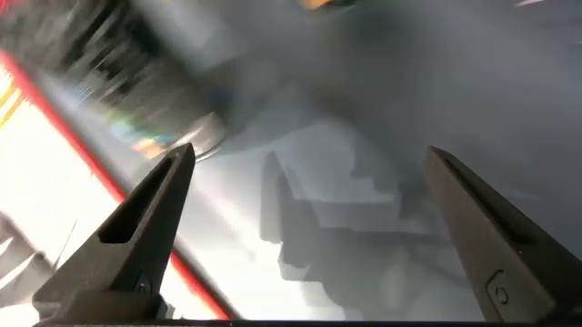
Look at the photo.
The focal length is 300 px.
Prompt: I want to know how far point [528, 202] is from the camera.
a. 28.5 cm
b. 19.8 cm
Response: b. 19.8 cm

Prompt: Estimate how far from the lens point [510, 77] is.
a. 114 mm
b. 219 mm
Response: b. 219 mm

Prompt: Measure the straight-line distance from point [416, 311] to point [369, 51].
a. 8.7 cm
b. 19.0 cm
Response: b. 19.0 cm

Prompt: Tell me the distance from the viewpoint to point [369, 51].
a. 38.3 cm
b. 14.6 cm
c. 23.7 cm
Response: c. 23.7 cm

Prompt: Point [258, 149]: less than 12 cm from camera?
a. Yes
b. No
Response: b. No

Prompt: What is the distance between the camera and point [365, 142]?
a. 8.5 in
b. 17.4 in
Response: a. 8.5 in

